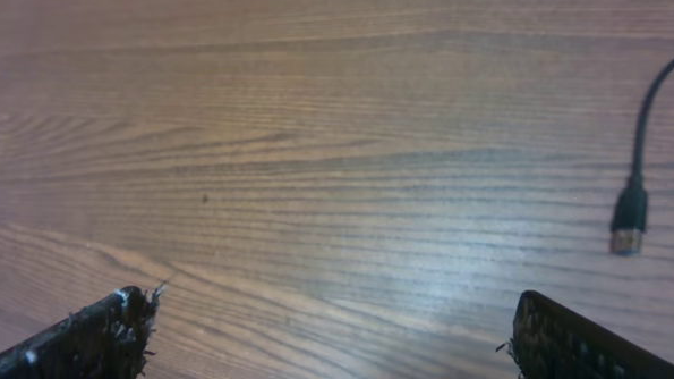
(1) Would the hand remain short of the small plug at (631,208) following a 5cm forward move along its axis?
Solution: yes
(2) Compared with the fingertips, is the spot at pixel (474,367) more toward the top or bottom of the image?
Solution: bottom
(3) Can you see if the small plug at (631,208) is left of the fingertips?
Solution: no
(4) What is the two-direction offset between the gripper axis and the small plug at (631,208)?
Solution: right by 17.3cm, down by 3.7cm
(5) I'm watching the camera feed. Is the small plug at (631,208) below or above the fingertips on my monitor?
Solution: above
